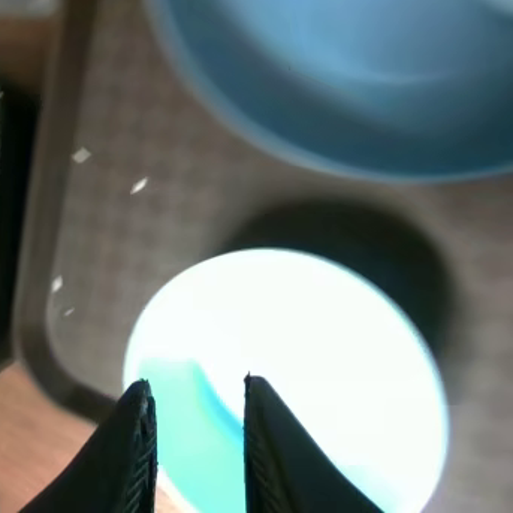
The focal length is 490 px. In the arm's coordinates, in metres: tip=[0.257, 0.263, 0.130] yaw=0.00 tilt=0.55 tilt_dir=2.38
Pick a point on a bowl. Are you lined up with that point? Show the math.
Bowl: pixel (271, 313)
Spot straight below the gripper: (310, 305)
Offset right in the image ≈ -0.018 m
Offset up in the image ≈ -0.005 m
Image right, in the arm's axes = (cos(yaw), sin(yaw)) = (cos(0.00), sin(0.00)) = (1.000, 0.000)
Image up, in the arm's axes = (-sin(yaw), cos(yaw)) = (0.000, 1.000)
Move = offset right × image right + offset up × image up = -0.018 × (1.000, 0.000) + (-0.005) × (0.000, 1.000) = (-0.018, -0.005) m
New position = tip + move = (0.257, 0.263) + (-0.018, -0.005) = (0.239, 0.258) m
Length of the move = √((-0.018)² + (-0.005)²) = 0.019 m
Lined up (within 0.02 m)? 0.019 < 0.02, so yes
